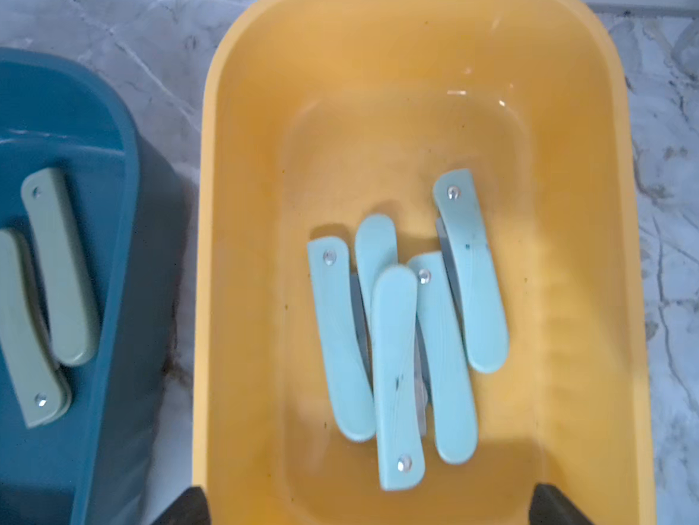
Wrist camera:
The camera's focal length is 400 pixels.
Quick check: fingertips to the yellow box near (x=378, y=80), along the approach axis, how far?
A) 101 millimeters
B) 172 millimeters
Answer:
B) 172 millimeters
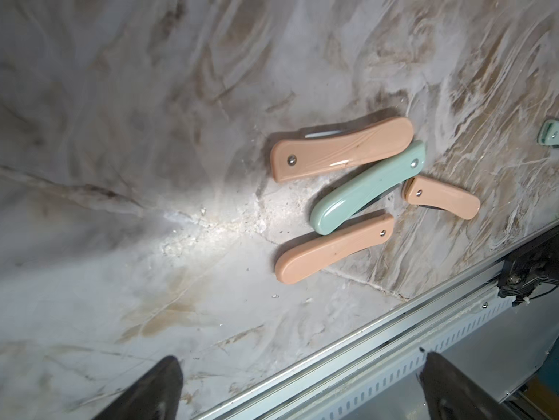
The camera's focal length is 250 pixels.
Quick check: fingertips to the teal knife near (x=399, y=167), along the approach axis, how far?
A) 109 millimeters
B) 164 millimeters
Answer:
A) 109 millimeters
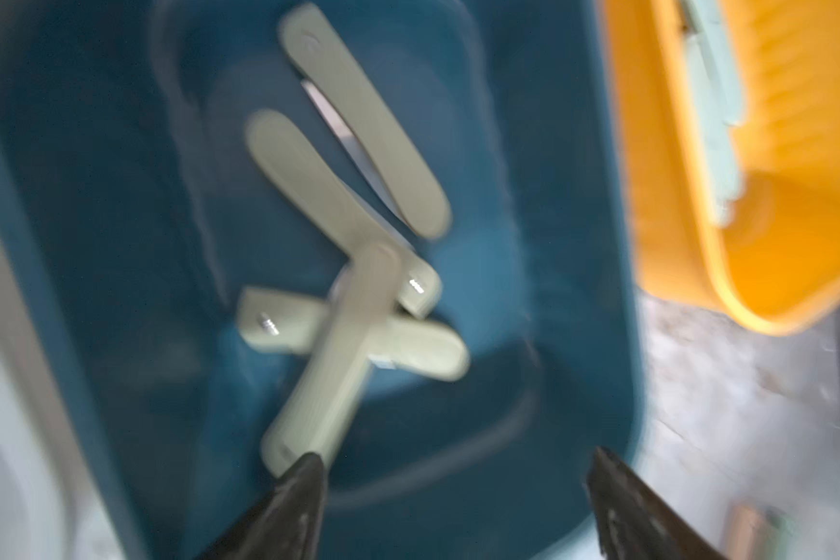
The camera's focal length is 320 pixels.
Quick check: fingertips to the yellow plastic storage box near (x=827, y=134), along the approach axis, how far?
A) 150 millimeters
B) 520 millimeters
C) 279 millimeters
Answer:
A) 150 millimeters
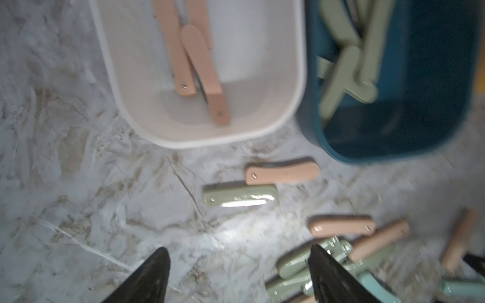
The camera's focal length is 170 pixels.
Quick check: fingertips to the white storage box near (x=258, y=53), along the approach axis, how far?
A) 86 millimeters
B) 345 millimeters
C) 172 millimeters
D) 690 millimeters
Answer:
C) 172 millimeters
